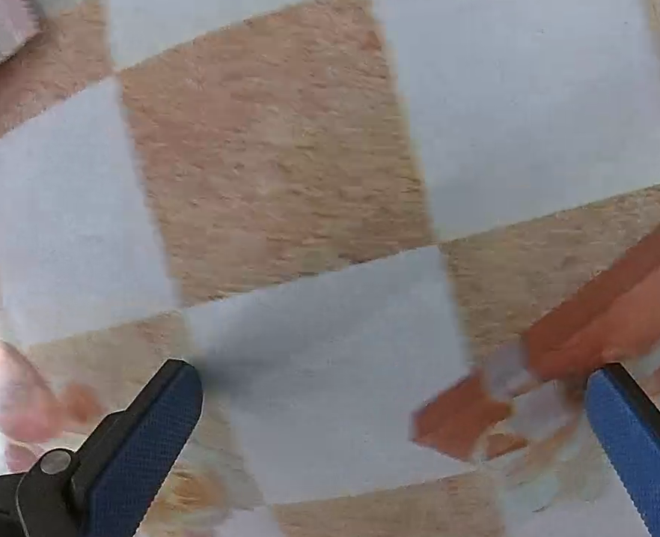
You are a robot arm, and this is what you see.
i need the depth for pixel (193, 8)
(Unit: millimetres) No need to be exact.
Roughly 94 mm

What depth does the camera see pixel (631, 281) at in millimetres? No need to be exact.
Roughly 101 mm

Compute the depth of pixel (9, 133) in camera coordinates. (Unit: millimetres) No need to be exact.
Roughly 106 mm

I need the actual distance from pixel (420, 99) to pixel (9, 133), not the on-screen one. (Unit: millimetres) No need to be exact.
Roughly 114 mm

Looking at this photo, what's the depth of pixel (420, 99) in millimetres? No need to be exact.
Roughly 96 mm

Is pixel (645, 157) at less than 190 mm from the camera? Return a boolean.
True

